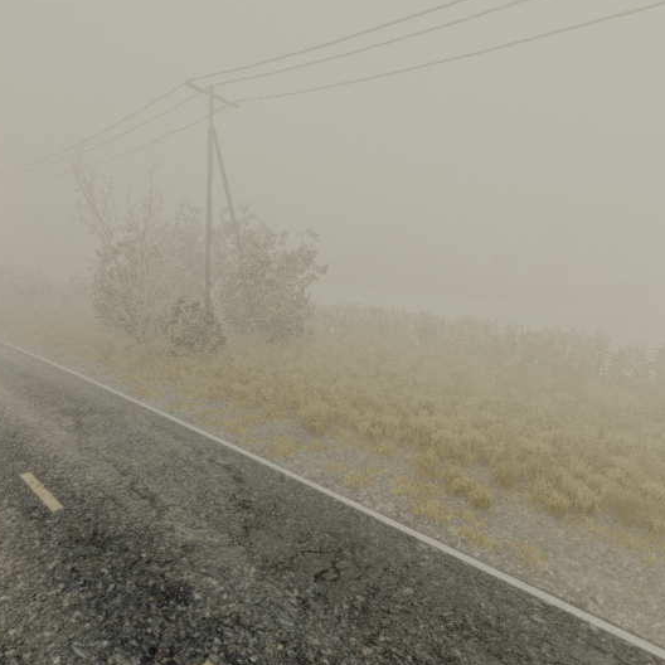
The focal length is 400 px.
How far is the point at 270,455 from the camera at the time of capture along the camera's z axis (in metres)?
9.17

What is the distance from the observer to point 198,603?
4835 millimetres

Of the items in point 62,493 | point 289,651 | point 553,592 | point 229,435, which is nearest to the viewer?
point 289,651

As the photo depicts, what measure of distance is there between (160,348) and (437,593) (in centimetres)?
1626

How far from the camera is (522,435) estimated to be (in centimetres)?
1034

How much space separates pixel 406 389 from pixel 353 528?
726cm

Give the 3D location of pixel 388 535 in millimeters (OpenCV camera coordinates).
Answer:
(883, 3283, 6446)

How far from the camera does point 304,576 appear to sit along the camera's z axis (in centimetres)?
542

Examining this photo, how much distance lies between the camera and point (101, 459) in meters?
8.19

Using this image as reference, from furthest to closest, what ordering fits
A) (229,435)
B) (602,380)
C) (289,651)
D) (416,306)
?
(416,306) > (602,380) > (229,435) > (289,651)

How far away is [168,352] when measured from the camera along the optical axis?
18367mm

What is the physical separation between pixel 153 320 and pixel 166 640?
57.8 ft

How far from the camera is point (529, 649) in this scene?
4.63 meters

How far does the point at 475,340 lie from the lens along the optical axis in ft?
70.8

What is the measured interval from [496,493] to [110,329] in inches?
826

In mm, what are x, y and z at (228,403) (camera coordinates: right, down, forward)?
(-3287, 2256, 12376)

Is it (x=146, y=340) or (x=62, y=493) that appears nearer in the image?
(x=62, y=493)

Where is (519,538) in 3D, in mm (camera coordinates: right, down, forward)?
(3098, 3454, 6843)

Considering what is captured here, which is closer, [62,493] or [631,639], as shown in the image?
[631,639]

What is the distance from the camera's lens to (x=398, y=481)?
330 inches

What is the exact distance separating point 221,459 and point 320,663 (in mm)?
4983

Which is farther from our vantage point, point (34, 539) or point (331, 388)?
point (331, 388)
